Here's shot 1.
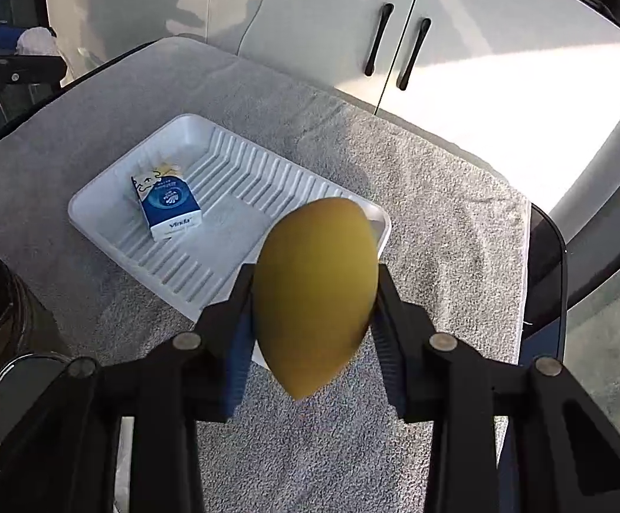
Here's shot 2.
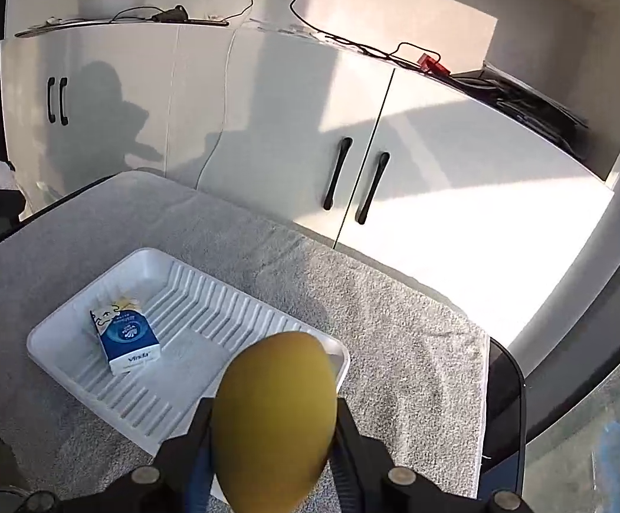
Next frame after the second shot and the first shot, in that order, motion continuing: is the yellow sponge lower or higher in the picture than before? higher
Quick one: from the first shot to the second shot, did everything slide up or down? down
